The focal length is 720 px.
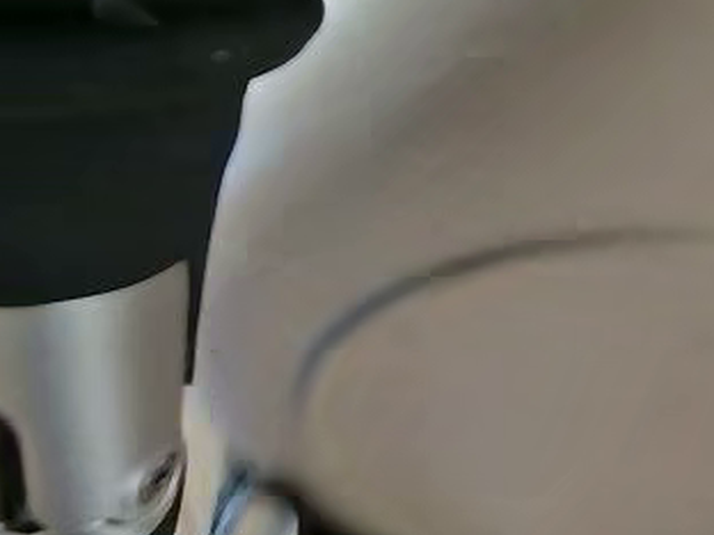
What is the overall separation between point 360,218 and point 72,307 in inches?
1.97

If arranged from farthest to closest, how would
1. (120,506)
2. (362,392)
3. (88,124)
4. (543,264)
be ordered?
(362,392), (543,264), (120,506), (88,124)

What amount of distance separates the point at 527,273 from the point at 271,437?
7.5 centimetres

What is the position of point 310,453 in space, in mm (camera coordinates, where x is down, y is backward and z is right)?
(40, -164, -9)

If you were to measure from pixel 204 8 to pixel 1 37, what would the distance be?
0.013 meters

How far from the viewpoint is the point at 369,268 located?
120 mm

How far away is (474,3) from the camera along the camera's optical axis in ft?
0.290

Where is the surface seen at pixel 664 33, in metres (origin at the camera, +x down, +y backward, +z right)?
(-0.030, -0.086, 0.039)

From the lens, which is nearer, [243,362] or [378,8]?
[378,8]

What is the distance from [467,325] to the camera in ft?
0.413

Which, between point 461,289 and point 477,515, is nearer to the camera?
point 461,289

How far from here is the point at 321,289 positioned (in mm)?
125

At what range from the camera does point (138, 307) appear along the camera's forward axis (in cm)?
6.9

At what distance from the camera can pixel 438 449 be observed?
0.508ft

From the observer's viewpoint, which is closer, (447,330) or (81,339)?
(81,339)

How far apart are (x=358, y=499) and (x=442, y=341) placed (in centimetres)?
6.1

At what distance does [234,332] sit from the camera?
0.139 m

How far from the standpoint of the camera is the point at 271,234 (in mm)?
118

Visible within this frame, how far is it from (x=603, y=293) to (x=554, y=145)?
32mm

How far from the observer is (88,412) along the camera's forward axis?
2.83 inches

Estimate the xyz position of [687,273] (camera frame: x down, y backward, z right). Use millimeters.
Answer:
(1, -106, 51)

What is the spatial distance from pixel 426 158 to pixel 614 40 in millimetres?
29

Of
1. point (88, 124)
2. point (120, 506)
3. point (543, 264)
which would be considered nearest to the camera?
point (88, 124)
